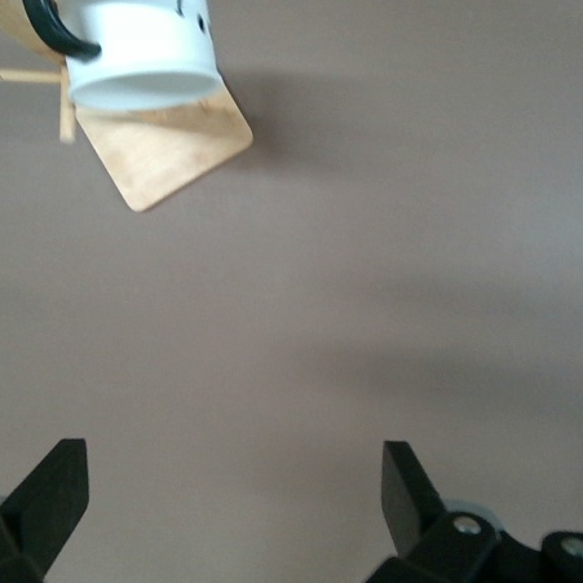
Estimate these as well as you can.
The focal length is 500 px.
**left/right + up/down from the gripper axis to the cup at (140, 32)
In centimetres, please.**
left 5.8, then up 18.5

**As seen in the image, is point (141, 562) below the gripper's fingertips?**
yes

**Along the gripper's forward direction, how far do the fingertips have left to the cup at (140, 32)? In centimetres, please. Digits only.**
12.1

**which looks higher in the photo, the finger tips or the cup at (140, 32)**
the cup at (140, 32)

